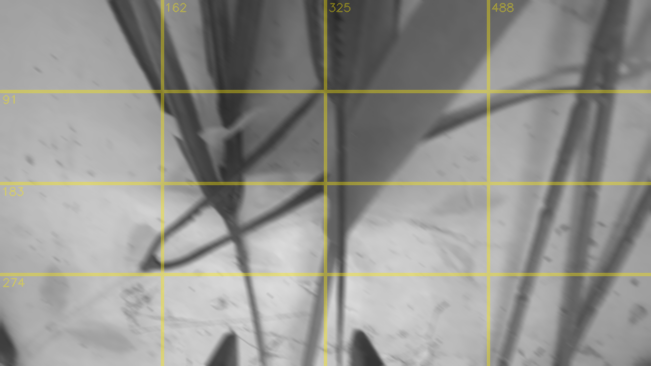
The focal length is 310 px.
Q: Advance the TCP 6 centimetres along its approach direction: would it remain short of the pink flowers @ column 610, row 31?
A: Nope.
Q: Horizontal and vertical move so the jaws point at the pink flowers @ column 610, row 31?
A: 9.8 centimetres right, 8.3 centimetres up.
